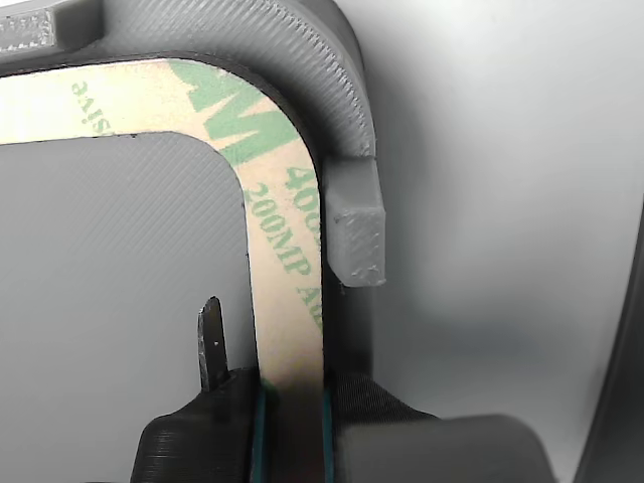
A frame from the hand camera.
In this photo, does the gray box near column 342, row 91 lie less than 10 inches from the point the shot was taken from? Yes or no? -> yes
Is point column 339, row 230 or is point column 481, row 211 the farther one from the camera? -> point column 481, row 211
How far does point column 398, row 242 lie from the point of view of this shot? -> 7.1 inches
Point column 79, row 26 from the gray box near column 342, row 91, distance? -> 1.7 inches
Can you measure point column 370, row 151 to point column 398, row 242? -> 2.7 inches
Find the distance between point column 558, row 428 and the camera. -> 8.5 inches
What distance separates point column 79, row 26 from the camera? -> 3.6 inches
What's the straight distance from point column 558, row 428 over to point column 481, row 211? -> 3.5 inches
